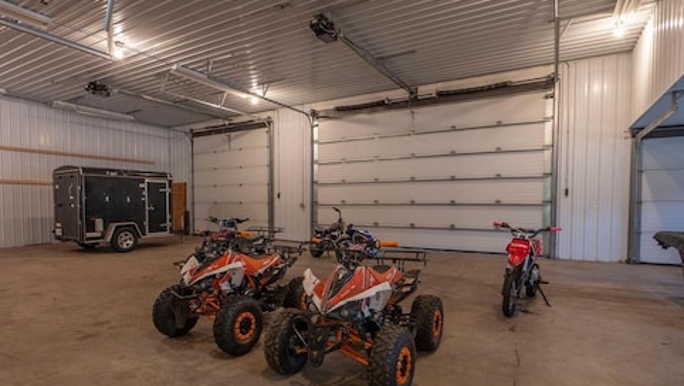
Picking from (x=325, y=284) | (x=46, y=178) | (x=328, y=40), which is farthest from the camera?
(x=46, y=178)

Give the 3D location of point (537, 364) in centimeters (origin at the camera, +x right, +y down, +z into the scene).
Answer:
(153, 136, 308)

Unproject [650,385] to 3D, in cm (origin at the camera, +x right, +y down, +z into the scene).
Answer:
(213, 134, 277)

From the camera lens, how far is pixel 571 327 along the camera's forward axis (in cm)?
402

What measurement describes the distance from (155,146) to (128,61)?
6152 millimetres

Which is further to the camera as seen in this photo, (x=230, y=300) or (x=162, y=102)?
(x=162, y=102)

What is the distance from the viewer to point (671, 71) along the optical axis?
198 inches

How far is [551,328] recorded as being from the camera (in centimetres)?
396

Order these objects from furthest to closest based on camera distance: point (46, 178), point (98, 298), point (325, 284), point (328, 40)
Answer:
point (46, 178)
point (328, 40)
point (98, 298)
point (325, 284)

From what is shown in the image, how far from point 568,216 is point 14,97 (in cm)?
1420

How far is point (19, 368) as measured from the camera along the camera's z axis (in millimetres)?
2678

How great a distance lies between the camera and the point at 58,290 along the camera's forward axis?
508 cm

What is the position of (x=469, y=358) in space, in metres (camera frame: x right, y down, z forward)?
(1.03, 1.37, 3.16)

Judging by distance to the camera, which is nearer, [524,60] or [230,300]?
[230,300]

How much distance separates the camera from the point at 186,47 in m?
7.34

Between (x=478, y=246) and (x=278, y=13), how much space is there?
6702 mm

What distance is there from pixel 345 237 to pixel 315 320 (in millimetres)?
2007

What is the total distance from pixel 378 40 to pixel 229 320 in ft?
19.8

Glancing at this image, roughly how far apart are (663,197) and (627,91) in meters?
2.18

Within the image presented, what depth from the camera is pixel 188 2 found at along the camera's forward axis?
5.70 meters

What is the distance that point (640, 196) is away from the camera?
809 cm

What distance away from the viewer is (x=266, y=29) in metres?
6.72

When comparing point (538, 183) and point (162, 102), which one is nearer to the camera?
point (538, 183)
